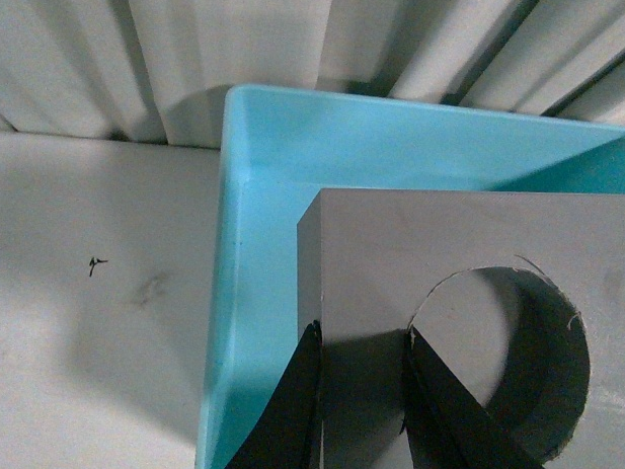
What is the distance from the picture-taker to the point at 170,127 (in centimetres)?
32.7

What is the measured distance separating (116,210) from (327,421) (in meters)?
0.290

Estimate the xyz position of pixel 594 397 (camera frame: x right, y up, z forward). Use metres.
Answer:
(0.069, -0.040, 0.096)

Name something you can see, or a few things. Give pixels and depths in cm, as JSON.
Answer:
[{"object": "gray cube", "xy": [467, 288], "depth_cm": 11.0}]

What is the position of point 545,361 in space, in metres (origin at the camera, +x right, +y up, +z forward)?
(0.065, -0.035, 0.110)

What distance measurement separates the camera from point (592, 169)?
336 millimetres

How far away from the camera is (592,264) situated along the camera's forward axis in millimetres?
100

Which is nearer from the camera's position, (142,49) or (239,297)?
(142,49)

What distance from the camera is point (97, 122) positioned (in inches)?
12.87

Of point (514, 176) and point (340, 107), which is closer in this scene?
point (340, 107)

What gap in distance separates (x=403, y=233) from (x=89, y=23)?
9.25 inches

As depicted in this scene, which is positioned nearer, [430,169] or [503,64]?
[503,64]

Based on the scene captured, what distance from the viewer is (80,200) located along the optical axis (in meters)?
0.322

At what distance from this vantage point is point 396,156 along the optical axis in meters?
0.327

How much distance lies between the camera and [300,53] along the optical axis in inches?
9.94

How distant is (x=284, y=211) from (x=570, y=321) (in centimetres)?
25.7

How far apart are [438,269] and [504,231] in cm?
2.0

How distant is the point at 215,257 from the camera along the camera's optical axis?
8.34 inches
